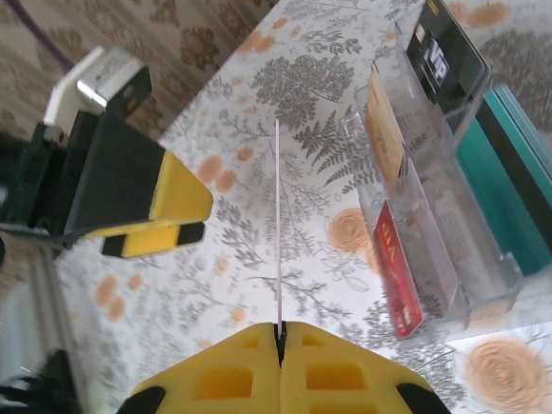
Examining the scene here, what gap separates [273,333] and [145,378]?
347 mm

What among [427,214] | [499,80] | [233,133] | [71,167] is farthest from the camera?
[233,133]

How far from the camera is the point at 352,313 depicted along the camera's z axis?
0.949 feet

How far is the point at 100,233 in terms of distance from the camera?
0.573 ft

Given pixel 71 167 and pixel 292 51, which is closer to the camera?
pixel 71 167

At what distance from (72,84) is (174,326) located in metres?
0.253

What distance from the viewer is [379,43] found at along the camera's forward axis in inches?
15.80

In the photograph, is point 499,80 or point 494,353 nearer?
point 494,353

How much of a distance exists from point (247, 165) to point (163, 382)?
0.373 m

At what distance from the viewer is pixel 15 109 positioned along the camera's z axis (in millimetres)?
493

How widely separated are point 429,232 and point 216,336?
221 millimetres

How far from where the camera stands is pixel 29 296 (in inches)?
22.10

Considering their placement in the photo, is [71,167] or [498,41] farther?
[498,41]

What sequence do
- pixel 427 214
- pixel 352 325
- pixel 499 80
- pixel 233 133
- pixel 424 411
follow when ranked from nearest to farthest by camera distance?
1. pixel 424 411
2. pixel 427 214
3. pixel 352 325
4. pixel 499 80
5. pixel 233 133

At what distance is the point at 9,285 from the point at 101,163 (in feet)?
1.941

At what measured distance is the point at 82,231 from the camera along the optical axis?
0.529 ft

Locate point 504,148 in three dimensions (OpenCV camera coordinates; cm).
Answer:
(10.9, -2.8, 17.5)

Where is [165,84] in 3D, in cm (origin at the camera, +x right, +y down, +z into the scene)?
(-17.7, -19.6, 58.9)

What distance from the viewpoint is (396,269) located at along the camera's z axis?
253 millimetres

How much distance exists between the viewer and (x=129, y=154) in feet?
0.561

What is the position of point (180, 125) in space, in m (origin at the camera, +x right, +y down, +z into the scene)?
(-0.142, -0.121, 0.547)

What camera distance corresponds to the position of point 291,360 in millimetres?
71

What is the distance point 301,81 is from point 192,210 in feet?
1.004
